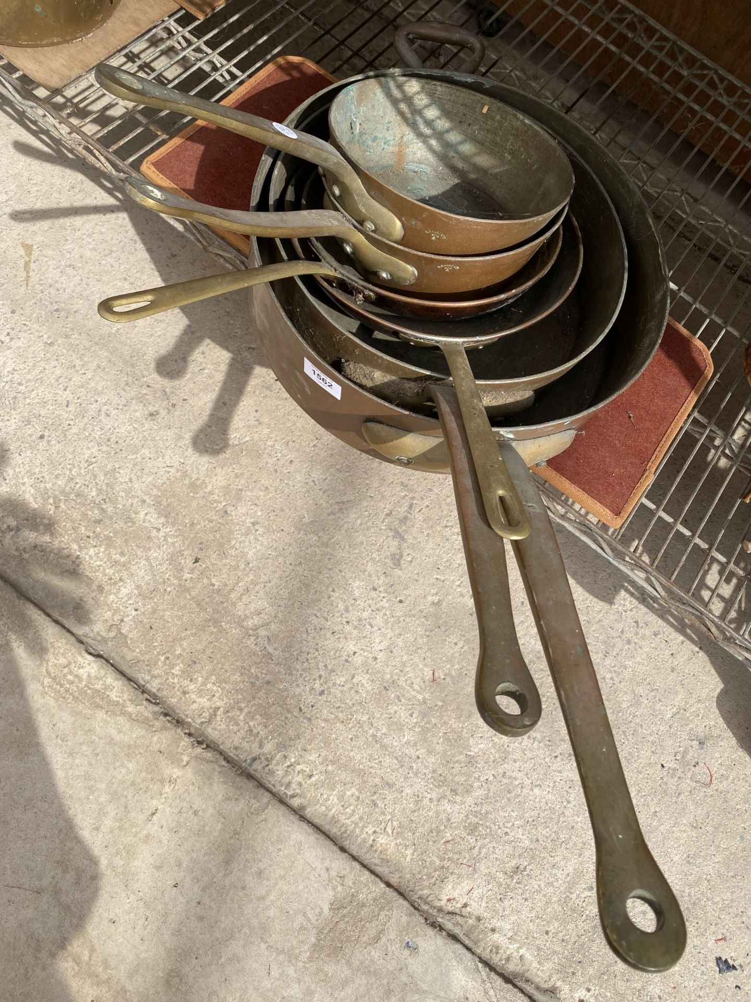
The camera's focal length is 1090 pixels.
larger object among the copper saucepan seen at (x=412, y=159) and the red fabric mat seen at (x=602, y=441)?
red fabric mat
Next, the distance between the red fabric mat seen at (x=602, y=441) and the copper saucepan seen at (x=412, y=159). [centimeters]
27.8
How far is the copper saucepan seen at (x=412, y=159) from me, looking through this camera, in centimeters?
88.7
